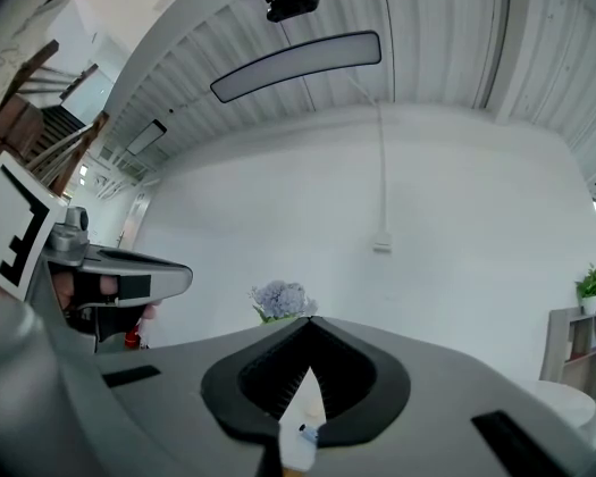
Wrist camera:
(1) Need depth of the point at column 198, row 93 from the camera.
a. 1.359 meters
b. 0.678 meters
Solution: a.
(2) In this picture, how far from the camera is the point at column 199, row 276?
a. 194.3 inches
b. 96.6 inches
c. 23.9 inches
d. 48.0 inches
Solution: d.
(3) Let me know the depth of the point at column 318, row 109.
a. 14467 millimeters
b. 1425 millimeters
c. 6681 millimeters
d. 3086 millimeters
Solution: b.
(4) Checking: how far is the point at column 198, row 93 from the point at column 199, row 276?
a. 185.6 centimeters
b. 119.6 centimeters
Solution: a.
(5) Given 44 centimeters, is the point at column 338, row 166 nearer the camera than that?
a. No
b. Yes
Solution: a.
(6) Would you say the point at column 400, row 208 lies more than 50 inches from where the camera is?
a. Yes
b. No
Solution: b.
